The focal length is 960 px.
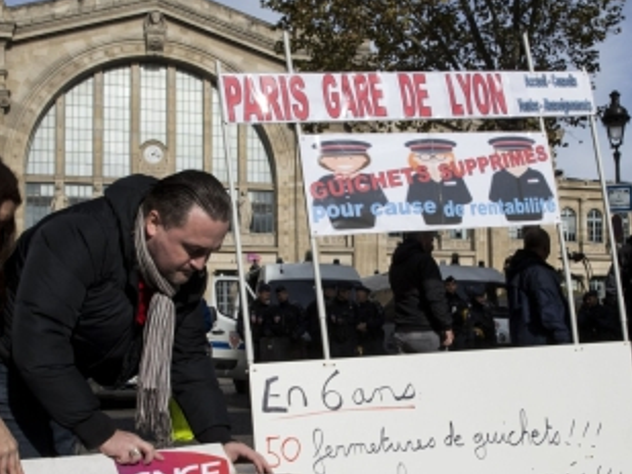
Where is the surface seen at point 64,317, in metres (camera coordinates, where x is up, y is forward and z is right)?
(-0.23, 2.75, -0.73)

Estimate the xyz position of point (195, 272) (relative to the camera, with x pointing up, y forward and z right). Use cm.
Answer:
(-11, 303, -38)

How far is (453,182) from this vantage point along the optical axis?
161 inches

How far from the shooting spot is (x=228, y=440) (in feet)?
10.3

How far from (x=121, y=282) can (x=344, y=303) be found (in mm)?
13777

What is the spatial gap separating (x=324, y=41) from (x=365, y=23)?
1.00m

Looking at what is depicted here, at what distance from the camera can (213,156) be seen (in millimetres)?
50709

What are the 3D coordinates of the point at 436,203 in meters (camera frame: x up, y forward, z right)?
(0.14, 4.06, 0.51)

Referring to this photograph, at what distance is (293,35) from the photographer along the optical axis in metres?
20.6

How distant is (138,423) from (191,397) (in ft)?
0.64

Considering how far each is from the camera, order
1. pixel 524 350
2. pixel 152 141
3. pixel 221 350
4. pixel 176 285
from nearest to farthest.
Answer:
pixel 176 285 < pixel 524 350 < pixel 221 350 < pixel 152 141

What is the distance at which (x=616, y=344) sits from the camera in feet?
13.5

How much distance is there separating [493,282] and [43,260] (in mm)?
19212

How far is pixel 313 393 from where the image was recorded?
11.4 feet

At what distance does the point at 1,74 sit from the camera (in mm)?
46017

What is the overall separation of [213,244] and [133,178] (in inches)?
20.2

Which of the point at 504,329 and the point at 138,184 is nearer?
the point at 138,184

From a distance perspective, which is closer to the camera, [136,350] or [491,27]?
[136,350]

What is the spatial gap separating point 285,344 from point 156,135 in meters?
34.0

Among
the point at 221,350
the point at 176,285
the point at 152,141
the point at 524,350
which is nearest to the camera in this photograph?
the point at 176,285

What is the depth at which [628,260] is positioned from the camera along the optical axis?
28.1 ft

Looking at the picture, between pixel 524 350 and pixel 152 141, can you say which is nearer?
pixel 524 350

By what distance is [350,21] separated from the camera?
18.7m
